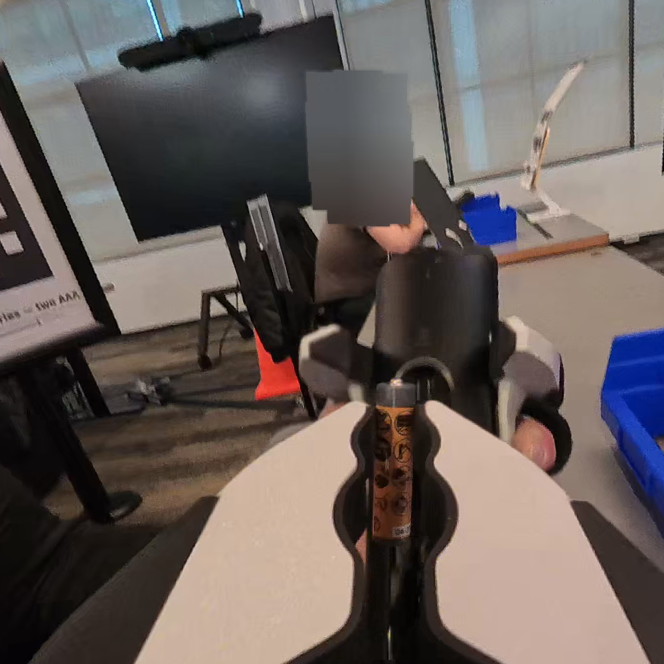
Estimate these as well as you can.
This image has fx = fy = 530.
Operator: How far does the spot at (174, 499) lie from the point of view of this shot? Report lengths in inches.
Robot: 88.9 inches.
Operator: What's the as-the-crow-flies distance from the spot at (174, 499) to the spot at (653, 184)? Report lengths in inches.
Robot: 182.1 inches.
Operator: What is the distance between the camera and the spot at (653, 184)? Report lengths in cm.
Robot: 466.1 centimetres.
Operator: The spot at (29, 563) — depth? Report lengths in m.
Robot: 0.368 metres.
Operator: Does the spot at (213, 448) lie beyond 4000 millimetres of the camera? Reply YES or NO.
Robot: NO.
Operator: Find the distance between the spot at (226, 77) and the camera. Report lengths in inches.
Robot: 147.0 inches.
